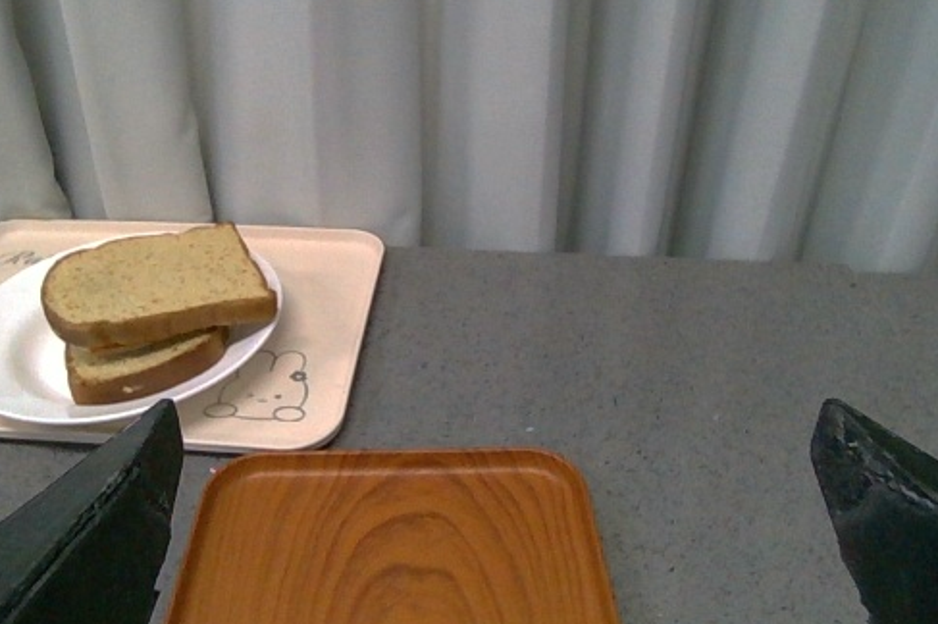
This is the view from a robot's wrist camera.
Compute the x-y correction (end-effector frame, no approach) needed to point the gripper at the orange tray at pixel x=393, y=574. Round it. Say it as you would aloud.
Two centimetres to the left, twenty-eight centimetres down

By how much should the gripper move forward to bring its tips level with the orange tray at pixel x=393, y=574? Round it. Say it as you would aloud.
Eighteen centimetres

